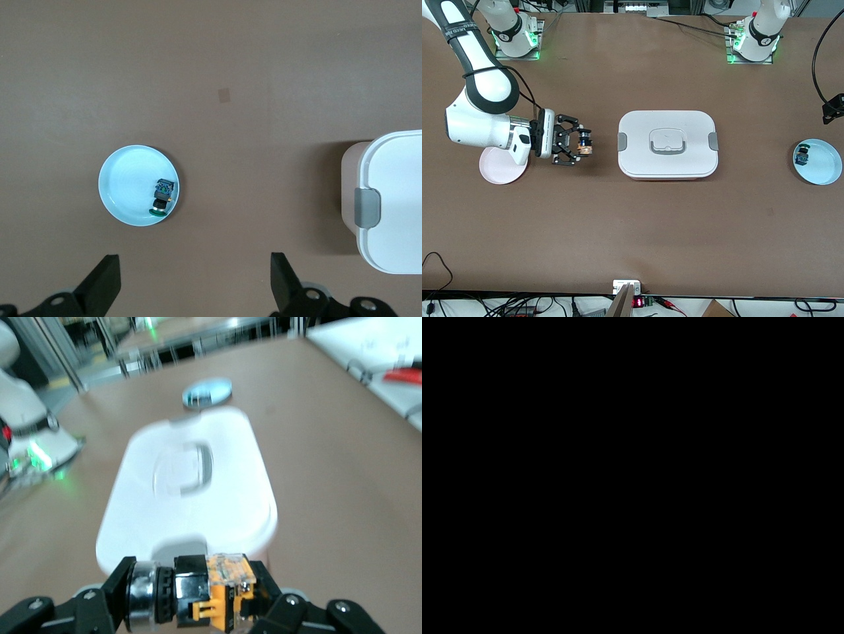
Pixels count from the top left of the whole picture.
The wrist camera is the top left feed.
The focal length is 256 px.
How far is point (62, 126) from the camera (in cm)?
58.5
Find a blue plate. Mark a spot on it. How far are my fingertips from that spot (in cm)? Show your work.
Where the fingertips would meet: pixel (197, 258), depth ≈ 16.4 cm
Blue plate: pixel (128, 188), depth ≈ 58.9 cm
Forward = object depth - fingertip depth = 58.9 - 16.4 = 42.5 cm
Right of the fingertips ≈ -18.6 cm
Down from the fingertips ≈ 0.0 cm
Straight-line distance = √(forward² + right² + down²) = √(42.5² + (-18.6)² + 0.0²) = 46.4 cm
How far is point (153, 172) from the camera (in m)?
0.581
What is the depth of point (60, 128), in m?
0.585
